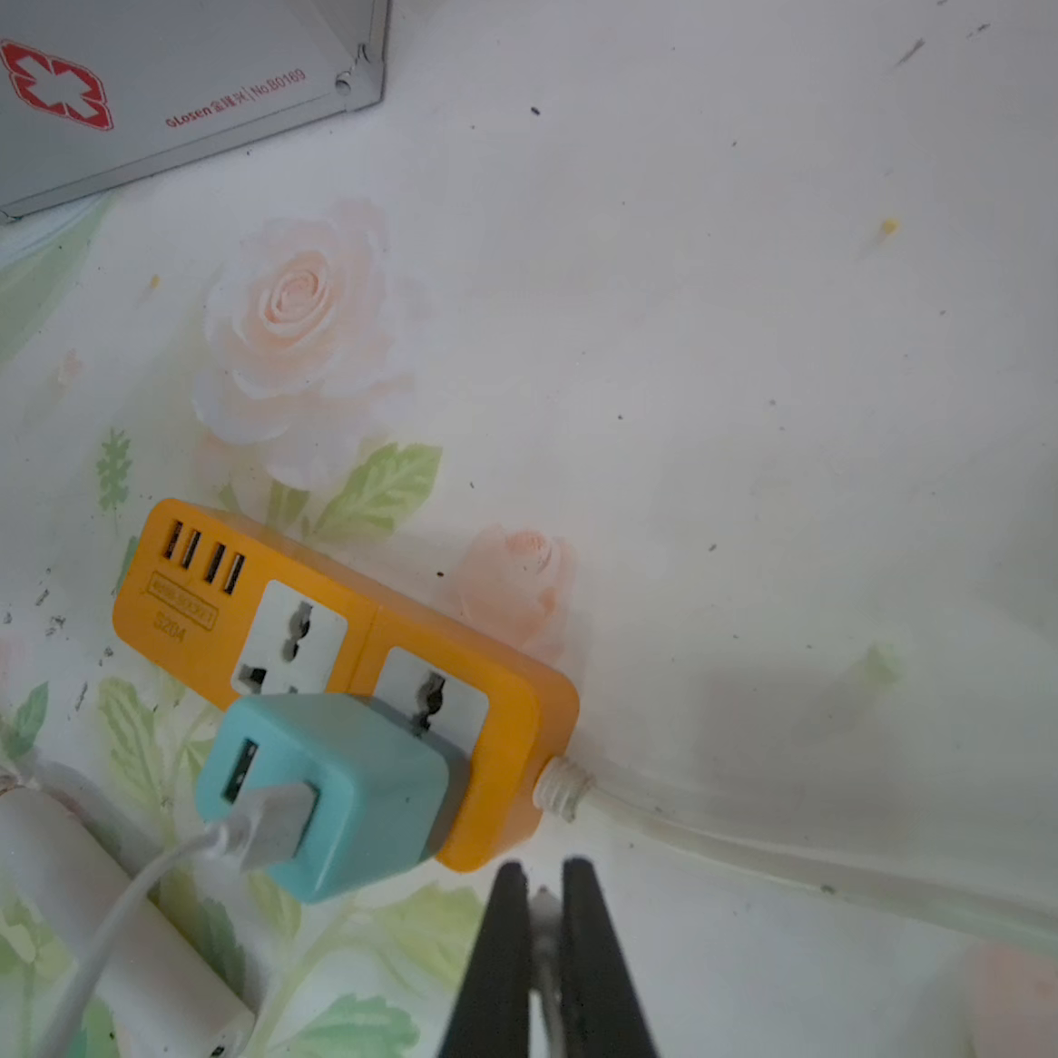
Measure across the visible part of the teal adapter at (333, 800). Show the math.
Real size: about 5.5 cm
Edge pixels: (215, 740), (434, 852)
Size in the image = sqrt((434 - 215)^2 + (852 - 740)^2) = 246 px
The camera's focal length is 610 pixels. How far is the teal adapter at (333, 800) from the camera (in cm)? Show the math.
Depth = focal length * real size / size in the image = 610 * 5.5 / 246 = 13.6 cm
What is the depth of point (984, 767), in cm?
14.6
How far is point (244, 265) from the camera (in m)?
0.264
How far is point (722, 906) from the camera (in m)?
0.160
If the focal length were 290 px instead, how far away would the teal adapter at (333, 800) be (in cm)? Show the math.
Depth = focal length * real size / size in the image = 290 * 5.5 / 246 = 6.5 cm
